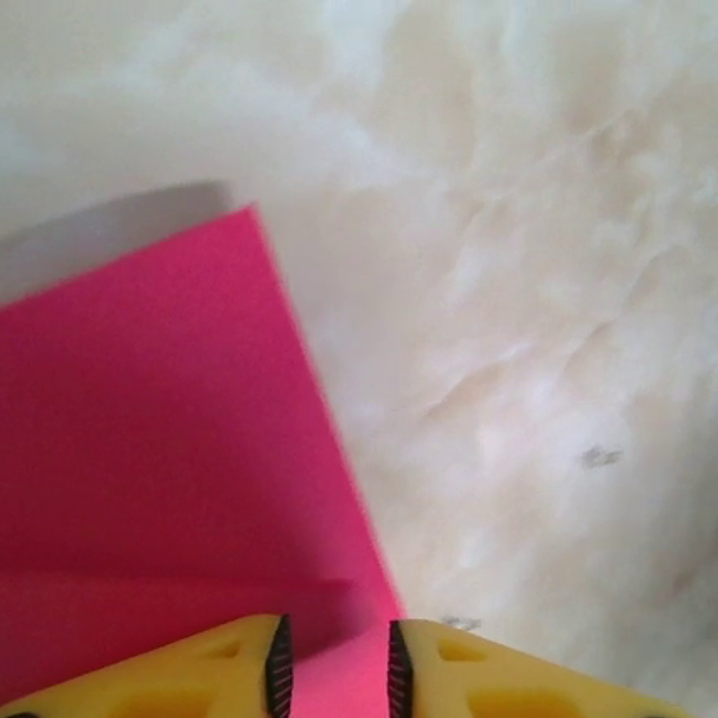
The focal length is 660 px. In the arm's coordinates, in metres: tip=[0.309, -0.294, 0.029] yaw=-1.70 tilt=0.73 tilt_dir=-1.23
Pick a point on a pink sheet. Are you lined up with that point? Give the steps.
Pink sheet: pixel (91, 473)
Spot straight below the gripper: (295, 619)
Offset right in the picture ≈ -0.030 m
Offset up in the picture ≈ 0.027 m
Picture right, in the arm's axes = (cos(yaw), sin(yaw)) = (cos(-1.70), sin(-1.70)) = (-0.129, -0.992)
Picture up, in the arm's axes = (-sin(yaw), cos(yaw)) = (0.992, -0.129)
Move = offset right * picture right + offset up * picture up = -0.030 * (-0.129, -0.992) + 0.027 * (0.992, -0.129) = (0.031, 0.026) m
Target = tip + move = (0.309, -0.294) + (0.031, 0.026) = (0.340, -0.268) m
Length of the move = sqrt(0.031^2 + 0.026^2) = 0.040 m
Lined up (within 0.02 m)? 0.040 >= 0.02, so no
